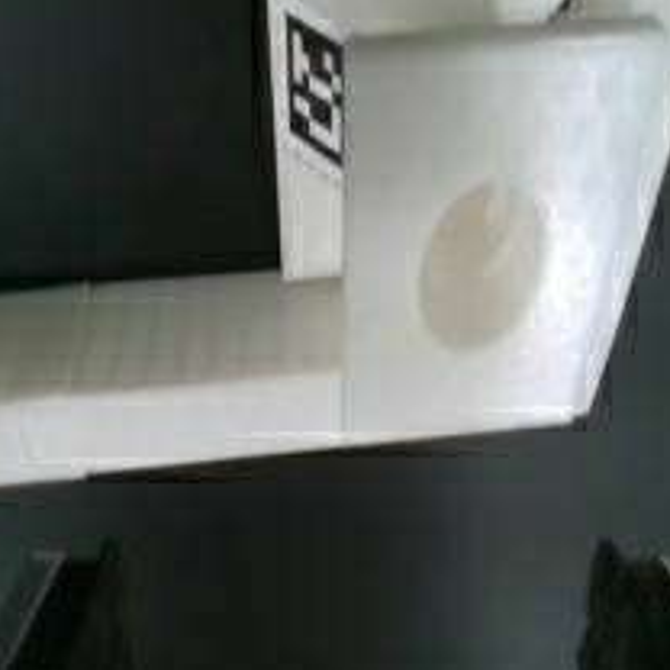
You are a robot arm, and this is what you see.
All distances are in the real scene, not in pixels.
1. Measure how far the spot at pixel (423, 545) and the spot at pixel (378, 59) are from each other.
19.6 centimetres
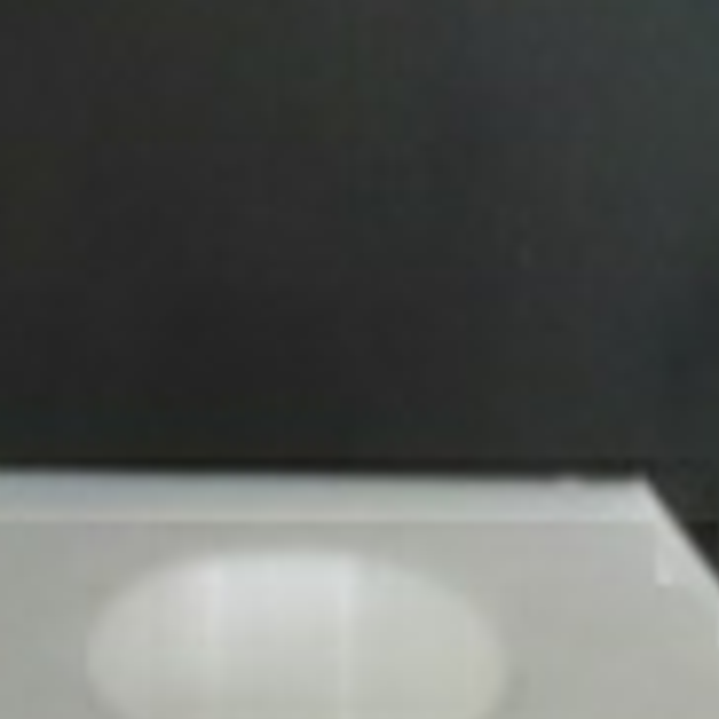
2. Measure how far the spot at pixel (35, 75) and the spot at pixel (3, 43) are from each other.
0.3 centimetres
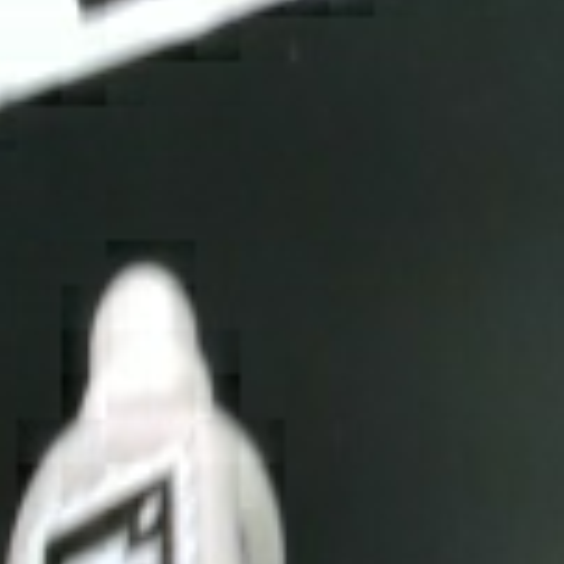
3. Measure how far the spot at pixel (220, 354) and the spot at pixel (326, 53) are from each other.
6.7 centimetres
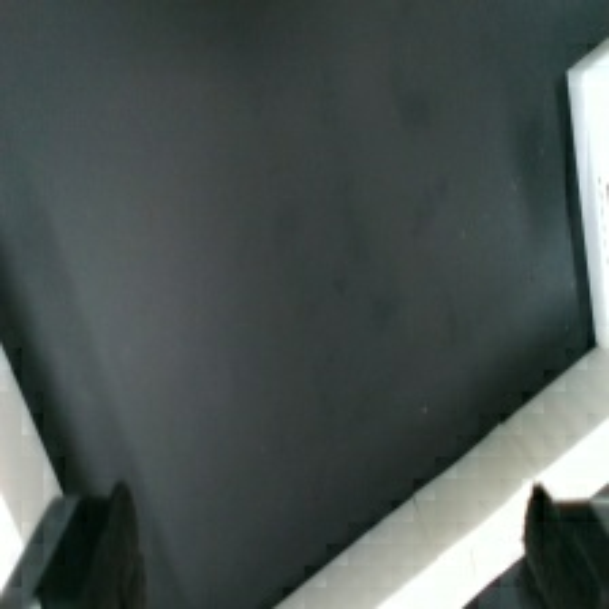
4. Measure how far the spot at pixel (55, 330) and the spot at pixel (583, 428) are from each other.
24.4 centimetres
